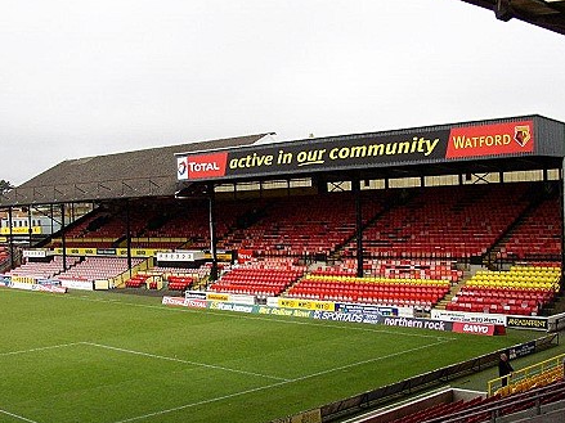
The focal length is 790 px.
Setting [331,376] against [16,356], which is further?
[16,356]

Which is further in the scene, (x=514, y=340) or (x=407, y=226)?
(x=407, y=226)

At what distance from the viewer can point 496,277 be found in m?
36.3

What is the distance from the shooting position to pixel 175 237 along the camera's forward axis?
182 feet

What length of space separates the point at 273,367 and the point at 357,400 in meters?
6.49

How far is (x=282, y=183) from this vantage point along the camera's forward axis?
54039 millimetres

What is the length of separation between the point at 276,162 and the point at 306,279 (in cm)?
654

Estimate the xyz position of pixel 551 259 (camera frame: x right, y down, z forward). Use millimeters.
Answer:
(12404, 2199, 36320)

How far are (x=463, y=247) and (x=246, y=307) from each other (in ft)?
37.4

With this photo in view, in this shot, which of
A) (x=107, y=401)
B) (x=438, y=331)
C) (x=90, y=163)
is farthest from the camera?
(x=90, y=163)

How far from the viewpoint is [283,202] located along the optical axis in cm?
5334

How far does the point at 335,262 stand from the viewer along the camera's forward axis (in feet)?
143

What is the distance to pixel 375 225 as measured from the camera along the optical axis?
151ft

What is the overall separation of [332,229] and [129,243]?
14606mm

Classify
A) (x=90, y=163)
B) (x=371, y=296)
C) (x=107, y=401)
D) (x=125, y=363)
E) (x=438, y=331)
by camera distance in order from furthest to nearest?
(x=90, y=163), (x=371, y=296), (x=438, y=331), (x=125, y=363), (x=107, y=401)

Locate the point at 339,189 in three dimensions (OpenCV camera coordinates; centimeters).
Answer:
(370, -142, 5159)

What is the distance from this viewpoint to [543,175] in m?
42.1

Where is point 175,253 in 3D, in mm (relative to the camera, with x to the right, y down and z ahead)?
(-6893, 2743, 50762)

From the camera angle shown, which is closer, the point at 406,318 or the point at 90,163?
the point at 406,318

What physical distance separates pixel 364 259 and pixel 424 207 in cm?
510

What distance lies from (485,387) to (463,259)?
18.2 meters

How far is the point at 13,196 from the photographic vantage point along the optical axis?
61779 mm

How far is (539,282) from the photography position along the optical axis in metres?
34.4
